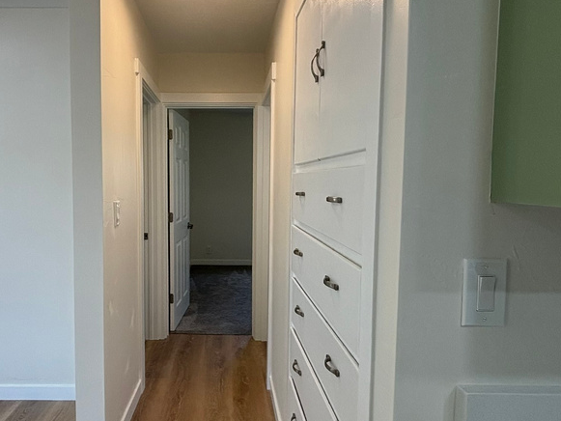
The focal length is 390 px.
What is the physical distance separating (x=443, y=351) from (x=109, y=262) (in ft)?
4.67

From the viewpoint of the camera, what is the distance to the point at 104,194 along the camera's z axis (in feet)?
5.20

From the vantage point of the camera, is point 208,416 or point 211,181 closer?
point 208,416

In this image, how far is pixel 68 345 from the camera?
2.16 meters

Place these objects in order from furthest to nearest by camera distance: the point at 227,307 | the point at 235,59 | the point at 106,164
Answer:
the point at 227,307 → the point at 235,59 → the point at 106,164

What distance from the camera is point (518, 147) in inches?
26.2

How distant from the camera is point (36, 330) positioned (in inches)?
83.7

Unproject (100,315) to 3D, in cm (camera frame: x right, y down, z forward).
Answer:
(-78, 45, 157)

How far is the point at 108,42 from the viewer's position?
63.4 inches

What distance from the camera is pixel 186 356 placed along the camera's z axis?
9.48 ft

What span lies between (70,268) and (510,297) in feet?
7.05

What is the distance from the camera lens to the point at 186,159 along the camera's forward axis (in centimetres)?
367

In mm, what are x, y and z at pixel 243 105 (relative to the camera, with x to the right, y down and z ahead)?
(-318, -849, 3096)

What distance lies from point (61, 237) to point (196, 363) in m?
1.36

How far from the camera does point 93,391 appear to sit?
5.21 ft

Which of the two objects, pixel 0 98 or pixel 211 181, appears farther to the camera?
pixel 211 181

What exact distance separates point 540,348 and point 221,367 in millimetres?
2382

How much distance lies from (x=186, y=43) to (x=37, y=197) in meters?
1.55

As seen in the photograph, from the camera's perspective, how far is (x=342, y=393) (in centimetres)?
95

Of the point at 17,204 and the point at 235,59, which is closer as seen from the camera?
the point at 17,204

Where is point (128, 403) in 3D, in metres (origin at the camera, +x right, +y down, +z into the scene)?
(-0.85, 1.07, 2.06)

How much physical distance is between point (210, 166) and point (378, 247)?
17.3ft

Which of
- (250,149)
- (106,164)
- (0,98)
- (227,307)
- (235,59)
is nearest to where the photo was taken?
(106,164)
